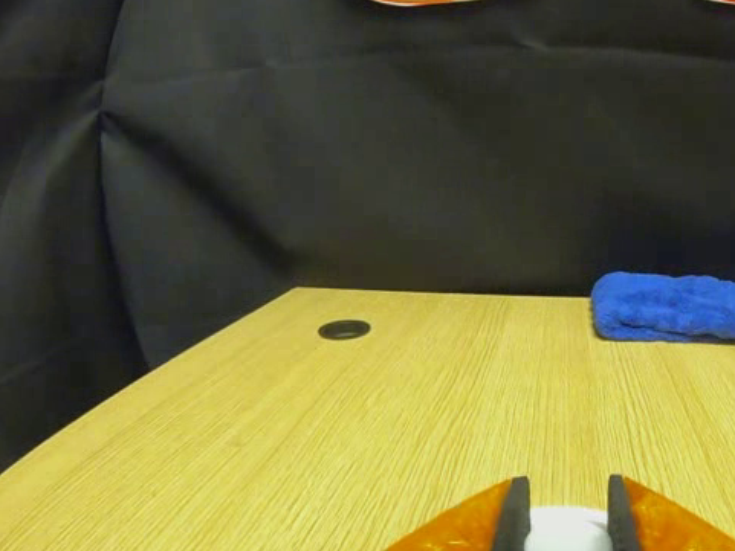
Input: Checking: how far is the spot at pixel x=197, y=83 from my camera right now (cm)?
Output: The depth is 64.4 cm.
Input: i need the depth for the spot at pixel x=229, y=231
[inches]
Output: Roughly 28.4 in.
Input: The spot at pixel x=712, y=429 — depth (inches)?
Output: The depth is 10.3 in.
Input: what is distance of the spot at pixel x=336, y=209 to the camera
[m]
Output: The spot at pixel x=336, y=209 sits about 0.676 m away.
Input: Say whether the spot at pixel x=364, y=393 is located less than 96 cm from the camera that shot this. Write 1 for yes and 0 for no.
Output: 1
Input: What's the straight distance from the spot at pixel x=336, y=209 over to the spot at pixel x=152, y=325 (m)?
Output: Somewhere around 0.378 m.
